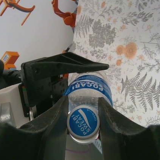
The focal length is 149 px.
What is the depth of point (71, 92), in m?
0.162
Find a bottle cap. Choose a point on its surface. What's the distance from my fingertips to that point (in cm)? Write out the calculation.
Where the fingertips would meet: pixel (83, 99), depth ≈ 14.9 cm
Bottle cap: pixel (83, 123), depth ≈ 12.4 cm
Ahead = object depth - fingertip depth = 12.4 - 14.9 = -2.5 cm
Right of the fingertips ≈ 0.0 cm
Down from the fingertips ≈ 1.7 cm
Total distance = sqrt(ahead^2 + right^2 + down^2) = sqrt((-2.5)^2 + 0.0^2 + 1.7^2) = 3.0 cm
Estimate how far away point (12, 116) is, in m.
0.171
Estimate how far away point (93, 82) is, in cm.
17.3
